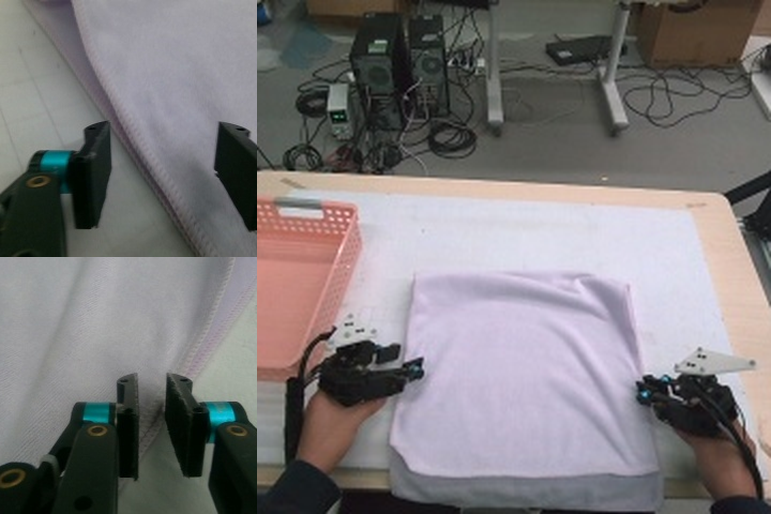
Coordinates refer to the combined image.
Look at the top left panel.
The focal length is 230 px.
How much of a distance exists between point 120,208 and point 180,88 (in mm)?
78

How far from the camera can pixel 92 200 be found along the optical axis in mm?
72

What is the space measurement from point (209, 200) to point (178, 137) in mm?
35

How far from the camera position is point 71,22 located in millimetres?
161

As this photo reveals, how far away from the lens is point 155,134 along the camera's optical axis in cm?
11.5

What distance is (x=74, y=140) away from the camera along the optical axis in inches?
4.47

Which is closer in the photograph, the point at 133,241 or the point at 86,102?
the point at 133,241

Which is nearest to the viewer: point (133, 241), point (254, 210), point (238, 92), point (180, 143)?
point (254, 210)

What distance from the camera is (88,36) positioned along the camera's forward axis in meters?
0.136

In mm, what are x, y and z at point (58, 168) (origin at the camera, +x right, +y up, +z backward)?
(-22, -13, -76)

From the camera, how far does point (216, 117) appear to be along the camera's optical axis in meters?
0.128

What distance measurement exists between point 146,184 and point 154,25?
0.401 feet

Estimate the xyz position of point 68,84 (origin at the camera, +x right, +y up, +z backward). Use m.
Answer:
(-0.034, 0.025, -0.132)

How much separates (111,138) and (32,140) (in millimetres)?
36

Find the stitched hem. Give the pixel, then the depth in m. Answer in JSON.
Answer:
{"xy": [139, 145], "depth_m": 0.116}

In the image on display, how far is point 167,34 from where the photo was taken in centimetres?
17.0

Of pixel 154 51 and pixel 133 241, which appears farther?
pixel 154 51

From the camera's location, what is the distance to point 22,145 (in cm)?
10.8
